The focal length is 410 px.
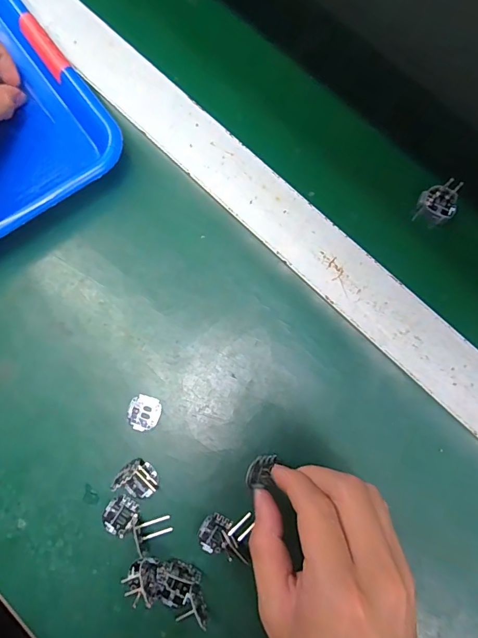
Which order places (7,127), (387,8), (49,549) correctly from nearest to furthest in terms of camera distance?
(49,549) → (7,127) → (387,8)

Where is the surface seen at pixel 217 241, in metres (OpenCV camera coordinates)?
(-0.016, -0.061, 0.323)

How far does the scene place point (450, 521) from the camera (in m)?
0.285

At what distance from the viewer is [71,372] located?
302mm

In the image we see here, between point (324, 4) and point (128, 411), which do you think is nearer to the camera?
point (128, 411)

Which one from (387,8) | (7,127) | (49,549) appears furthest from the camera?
(387,8)

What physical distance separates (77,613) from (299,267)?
11.11 inches

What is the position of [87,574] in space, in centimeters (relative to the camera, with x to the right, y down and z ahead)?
(-10.1, 17.0, 27.5)

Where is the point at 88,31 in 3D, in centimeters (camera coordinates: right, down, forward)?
(-13.2, -25.3, 36.4)

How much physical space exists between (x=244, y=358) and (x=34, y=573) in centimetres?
19.8

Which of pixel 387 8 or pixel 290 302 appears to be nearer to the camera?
pixel 290 302

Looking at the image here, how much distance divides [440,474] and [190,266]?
0.771 ft

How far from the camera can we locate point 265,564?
0.729ft

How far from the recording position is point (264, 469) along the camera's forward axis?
0.264 m

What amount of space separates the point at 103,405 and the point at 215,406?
8.0 cm

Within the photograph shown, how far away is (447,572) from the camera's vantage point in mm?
276

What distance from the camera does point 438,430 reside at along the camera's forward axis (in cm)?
29.7

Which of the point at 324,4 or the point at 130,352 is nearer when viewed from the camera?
the point at 130,352

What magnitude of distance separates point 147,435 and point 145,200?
0.593ft

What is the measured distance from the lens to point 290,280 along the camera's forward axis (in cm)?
31.6

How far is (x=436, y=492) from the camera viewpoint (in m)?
0.289

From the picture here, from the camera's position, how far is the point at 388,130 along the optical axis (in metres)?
0.640

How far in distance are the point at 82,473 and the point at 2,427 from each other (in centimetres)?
6.6
